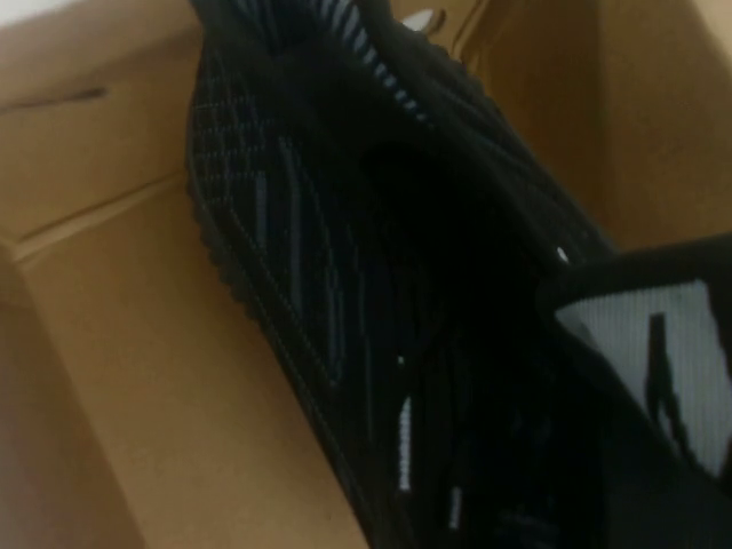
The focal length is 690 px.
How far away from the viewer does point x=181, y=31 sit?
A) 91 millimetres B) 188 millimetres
B
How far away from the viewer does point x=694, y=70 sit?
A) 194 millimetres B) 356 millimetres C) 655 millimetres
A
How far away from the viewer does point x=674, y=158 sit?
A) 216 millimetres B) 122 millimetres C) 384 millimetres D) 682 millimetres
A
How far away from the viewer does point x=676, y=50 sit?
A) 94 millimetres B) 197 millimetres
B
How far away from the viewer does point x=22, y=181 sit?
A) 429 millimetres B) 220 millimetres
B
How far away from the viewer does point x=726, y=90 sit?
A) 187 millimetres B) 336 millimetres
A
